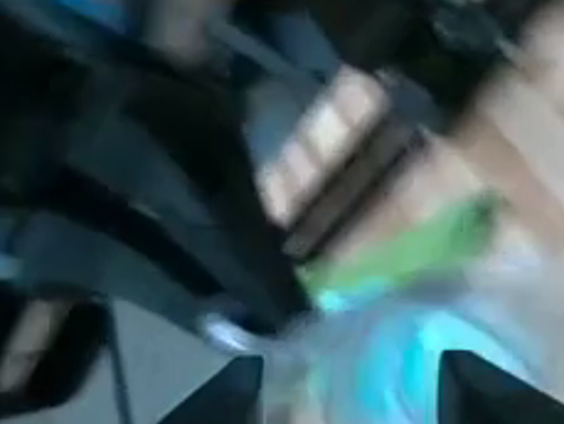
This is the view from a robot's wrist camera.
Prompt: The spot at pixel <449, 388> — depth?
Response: It's roughly 9.8cm from the lens.

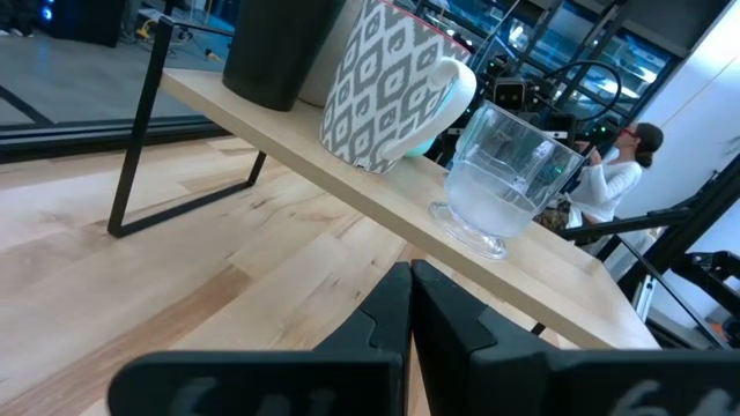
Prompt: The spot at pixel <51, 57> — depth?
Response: It's roughly 242.4cm from the lens.

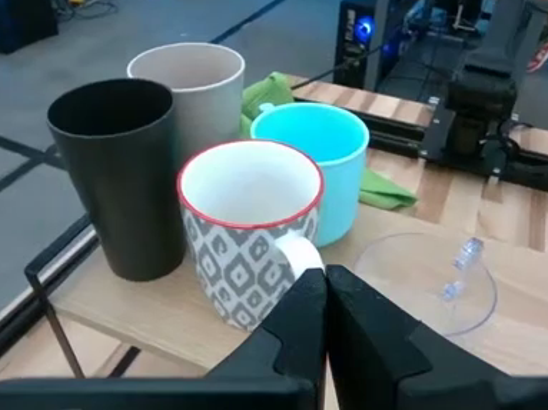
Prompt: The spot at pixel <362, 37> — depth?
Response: It's roughly 259.6cm from the lens.

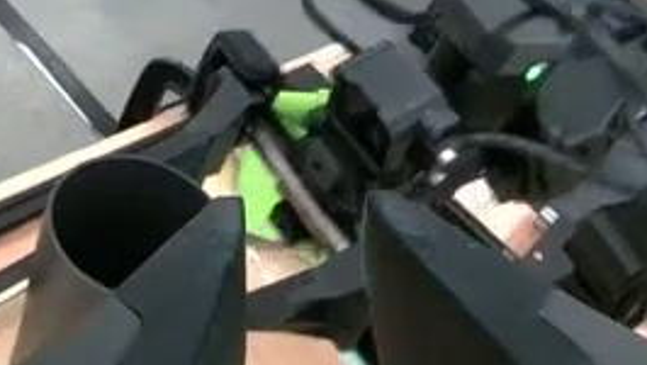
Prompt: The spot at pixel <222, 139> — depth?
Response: It's roughly 39.8cm from the lens.

